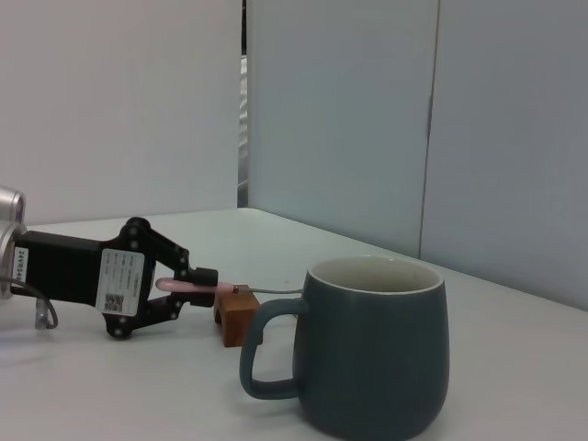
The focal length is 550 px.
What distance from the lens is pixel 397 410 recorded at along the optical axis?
299 mm

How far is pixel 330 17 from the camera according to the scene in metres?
0.78

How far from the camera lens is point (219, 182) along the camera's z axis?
954 millimetres

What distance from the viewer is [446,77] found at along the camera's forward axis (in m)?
0.65

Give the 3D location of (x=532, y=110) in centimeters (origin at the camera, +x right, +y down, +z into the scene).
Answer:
(23.5, -11.2, 56.7)

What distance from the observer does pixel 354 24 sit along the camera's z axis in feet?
2.46

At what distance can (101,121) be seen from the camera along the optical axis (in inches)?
32.34

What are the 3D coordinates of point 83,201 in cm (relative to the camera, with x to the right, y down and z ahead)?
(-32.2, -3.0, 83.0)

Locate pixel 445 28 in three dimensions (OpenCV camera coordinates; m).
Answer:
(0.165, -0.221, 0.638)

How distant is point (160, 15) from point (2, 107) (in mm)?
261

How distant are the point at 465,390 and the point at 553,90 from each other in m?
0.33

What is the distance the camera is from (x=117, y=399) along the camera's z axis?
1.119ft

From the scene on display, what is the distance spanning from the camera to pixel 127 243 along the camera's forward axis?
0.41 meters

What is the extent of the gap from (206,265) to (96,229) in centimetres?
23.9

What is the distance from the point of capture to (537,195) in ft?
1.88

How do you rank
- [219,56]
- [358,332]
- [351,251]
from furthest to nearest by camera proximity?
[219,56] → [351,251] → [358,332]

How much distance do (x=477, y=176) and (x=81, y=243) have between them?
0.42 metres

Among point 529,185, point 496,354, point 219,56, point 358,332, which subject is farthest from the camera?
point 219,56

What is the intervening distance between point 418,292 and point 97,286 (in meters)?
0.24

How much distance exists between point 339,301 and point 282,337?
157 mm

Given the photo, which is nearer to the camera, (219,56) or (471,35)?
(471,35)

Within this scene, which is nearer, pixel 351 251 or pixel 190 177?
pixel 351 251

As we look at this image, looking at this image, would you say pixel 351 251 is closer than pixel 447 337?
No
